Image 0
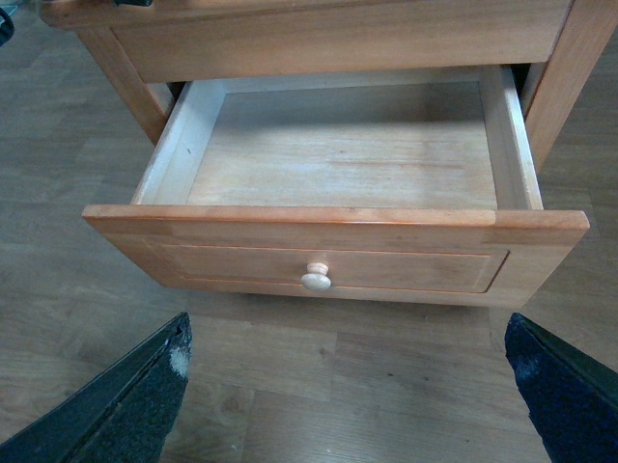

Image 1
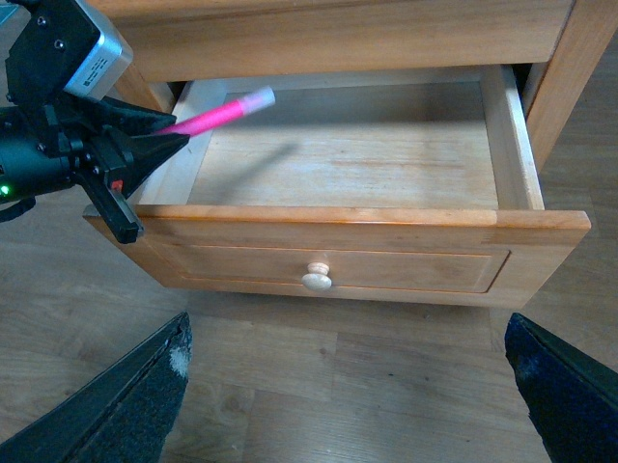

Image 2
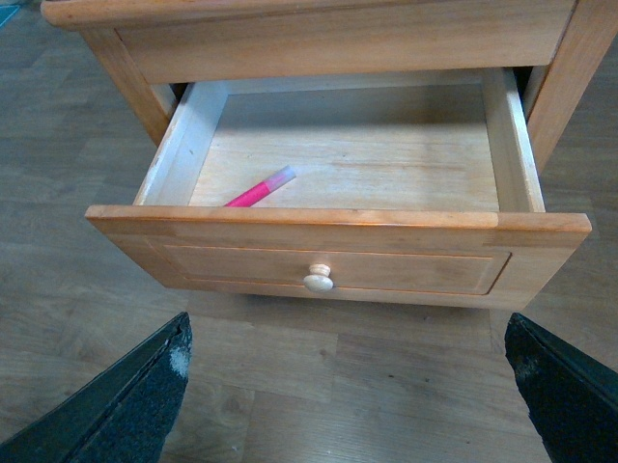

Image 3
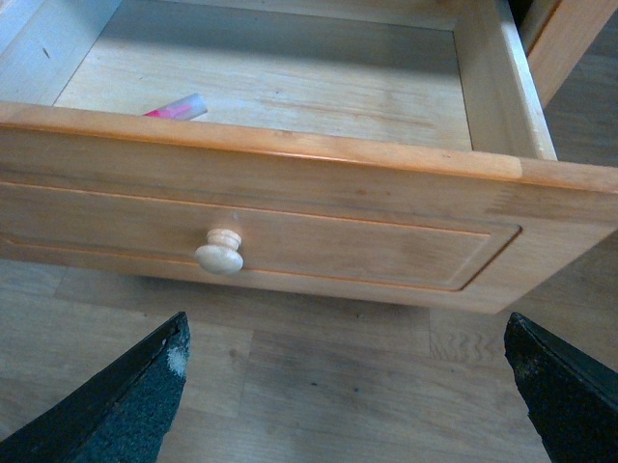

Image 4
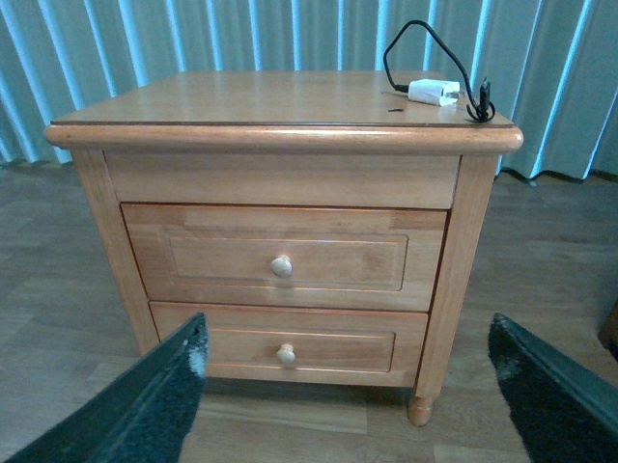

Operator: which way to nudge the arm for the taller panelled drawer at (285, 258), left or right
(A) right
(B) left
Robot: (B)
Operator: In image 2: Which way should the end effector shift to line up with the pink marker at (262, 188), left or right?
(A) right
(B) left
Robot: (B)
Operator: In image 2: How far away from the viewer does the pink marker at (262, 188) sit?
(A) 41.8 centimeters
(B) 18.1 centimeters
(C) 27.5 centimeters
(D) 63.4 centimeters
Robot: (A)
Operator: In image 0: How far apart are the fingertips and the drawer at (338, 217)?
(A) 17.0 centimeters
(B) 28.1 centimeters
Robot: (A)
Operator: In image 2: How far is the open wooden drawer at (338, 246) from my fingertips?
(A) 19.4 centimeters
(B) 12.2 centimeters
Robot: (A)
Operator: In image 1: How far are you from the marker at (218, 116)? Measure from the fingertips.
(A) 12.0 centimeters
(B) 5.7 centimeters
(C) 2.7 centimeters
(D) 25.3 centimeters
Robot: (D)
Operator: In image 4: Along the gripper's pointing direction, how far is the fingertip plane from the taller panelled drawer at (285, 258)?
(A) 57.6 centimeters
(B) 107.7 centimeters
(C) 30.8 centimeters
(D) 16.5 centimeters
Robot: (C)
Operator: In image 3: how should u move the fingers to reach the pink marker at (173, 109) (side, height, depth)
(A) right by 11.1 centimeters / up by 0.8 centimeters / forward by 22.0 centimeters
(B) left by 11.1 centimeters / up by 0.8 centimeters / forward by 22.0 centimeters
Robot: (B)
